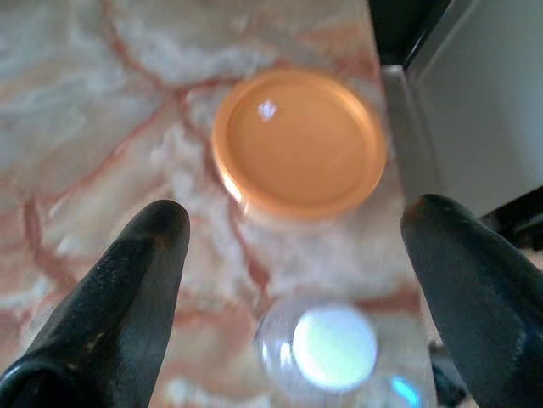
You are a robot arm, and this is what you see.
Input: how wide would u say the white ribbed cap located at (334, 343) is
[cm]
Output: The white ribbed cap located at (334, 343) is roughly 3.1 centimetres across.
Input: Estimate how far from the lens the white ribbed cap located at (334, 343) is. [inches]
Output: The camera is separated from the white ribbed cap located at (334, 343) by 4.9 inches.
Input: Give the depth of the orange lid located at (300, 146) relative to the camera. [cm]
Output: From where the picture was taken, the orange lid located at (300, 146) is about 25.7 centimetres away.
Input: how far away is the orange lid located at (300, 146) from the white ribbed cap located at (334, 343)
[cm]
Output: In the real scene, the white ribbed cap located at (334, 343) and the orange lid located at (300, 146) are separated by 16.2 centimetres, point to point.
